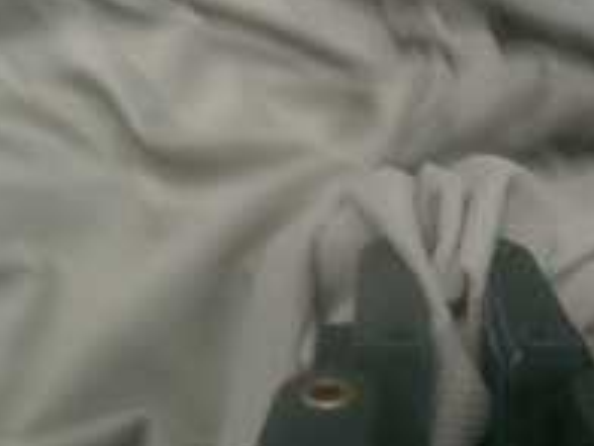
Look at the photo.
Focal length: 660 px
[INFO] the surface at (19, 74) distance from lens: 9.2 inches
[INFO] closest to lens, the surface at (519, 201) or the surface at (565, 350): the surface at (565, 350)
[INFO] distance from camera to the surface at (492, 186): 5.1 inches
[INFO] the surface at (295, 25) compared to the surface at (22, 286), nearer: the surface at (22, 286)
